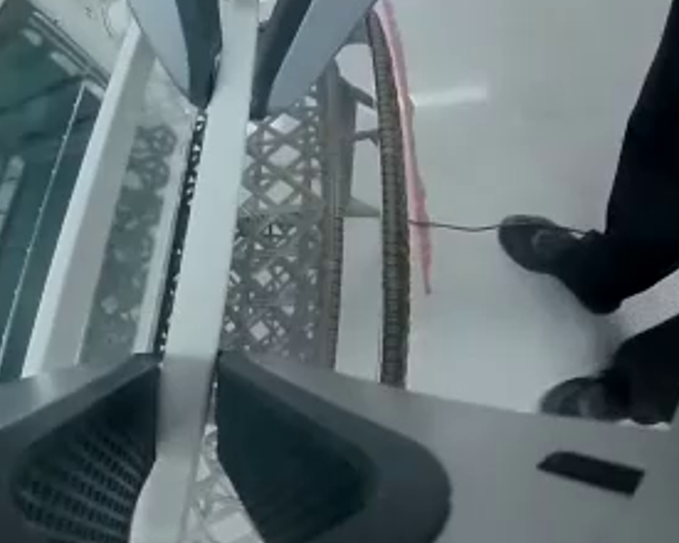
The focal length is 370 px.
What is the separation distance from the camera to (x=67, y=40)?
18.1 centimetres

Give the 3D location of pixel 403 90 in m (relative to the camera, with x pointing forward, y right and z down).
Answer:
(1.058, 0.214, -0.509)

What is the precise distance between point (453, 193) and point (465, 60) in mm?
430

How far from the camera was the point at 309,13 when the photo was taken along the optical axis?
0.322ft

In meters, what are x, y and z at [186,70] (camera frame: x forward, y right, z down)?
(0.099, -0.045, -0.063)

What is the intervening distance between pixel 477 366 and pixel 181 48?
935mm

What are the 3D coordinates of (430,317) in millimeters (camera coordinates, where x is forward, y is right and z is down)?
(935, 210, 106)

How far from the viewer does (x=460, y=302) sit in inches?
36.85

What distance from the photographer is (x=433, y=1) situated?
3.669 feet

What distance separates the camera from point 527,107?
3.311ft

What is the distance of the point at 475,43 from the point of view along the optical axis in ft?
3.494

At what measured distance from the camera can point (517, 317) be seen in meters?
0.913

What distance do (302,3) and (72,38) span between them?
21.0cm

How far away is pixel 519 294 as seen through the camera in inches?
36.30

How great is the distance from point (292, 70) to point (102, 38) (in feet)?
0.689

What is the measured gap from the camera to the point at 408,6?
112.9 cm
